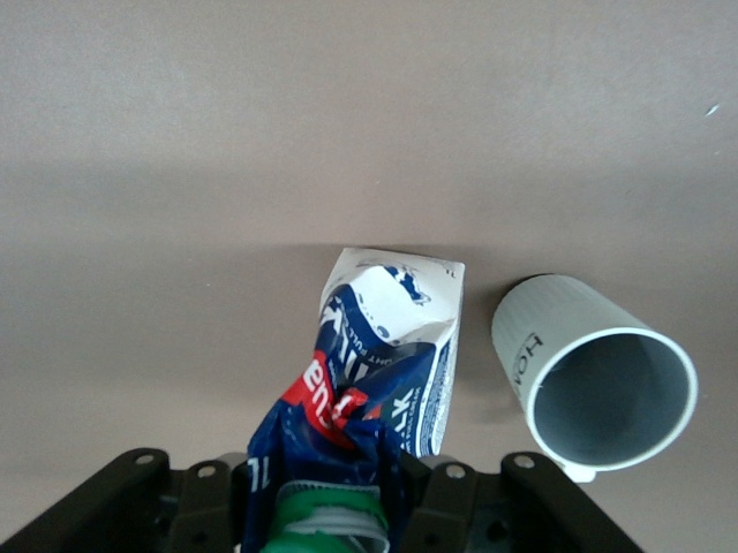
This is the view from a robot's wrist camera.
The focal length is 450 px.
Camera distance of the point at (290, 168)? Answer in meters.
0.283

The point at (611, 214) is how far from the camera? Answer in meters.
0.286

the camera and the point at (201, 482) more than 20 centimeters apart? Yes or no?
No.

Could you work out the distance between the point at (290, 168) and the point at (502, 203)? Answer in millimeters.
137

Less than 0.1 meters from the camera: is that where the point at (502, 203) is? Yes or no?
No.

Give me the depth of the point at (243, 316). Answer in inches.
12.4

